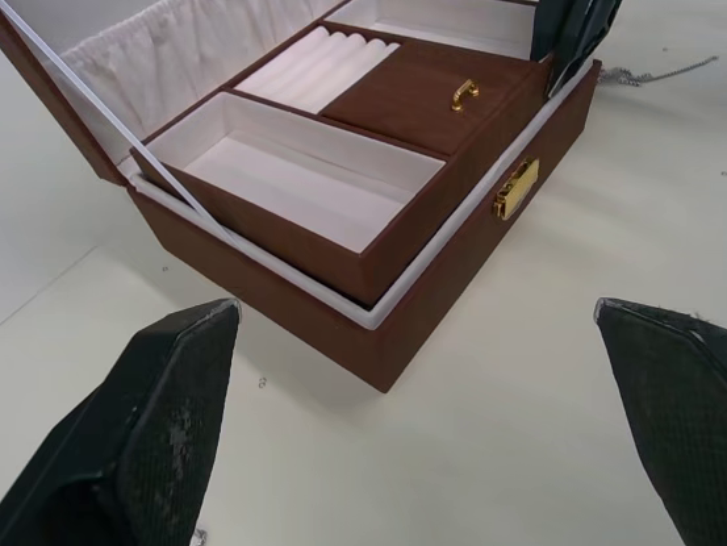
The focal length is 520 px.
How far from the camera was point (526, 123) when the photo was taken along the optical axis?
0.26 meters

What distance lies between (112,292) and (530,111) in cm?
25.4

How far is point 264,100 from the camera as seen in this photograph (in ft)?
0.96

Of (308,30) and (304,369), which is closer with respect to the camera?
(304,369)

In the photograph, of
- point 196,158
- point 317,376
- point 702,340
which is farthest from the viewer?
point 196,158

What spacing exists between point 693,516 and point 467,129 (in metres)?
0.20

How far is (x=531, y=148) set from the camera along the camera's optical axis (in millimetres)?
258

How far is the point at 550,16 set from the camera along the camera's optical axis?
0.26 m

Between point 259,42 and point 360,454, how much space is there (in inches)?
10.14

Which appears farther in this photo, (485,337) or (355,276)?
(485,337)

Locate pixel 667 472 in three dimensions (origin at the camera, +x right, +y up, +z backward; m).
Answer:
(0.047, -0.031, -0.078)

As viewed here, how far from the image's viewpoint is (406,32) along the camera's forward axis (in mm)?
361

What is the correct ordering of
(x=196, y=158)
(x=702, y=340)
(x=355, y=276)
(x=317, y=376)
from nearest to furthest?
(x=702, y=340)
(x=355, y=276)
(x=317, y=376)
(x=196, y=158)

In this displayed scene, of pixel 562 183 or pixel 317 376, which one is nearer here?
pixel 317 376

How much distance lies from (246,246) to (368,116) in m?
0.10

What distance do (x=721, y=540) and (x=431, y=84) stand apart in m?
0.25

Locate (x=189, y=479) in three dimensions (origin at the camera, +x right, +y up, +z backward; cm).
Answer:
(-2.5, -3.0, -7.5)

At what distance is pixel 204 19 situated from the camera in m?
0.30

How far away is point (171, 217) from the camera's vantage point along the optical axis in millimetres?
262

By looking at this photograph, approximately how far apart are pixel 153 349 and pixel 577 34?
256 millimetres

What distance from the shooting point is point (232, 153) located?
308 mm

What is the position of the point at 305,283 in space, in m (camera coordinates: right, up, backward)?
(-0.024, -0.004, -0.217)

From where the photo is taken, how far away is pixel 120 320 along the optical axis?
11.42 inches
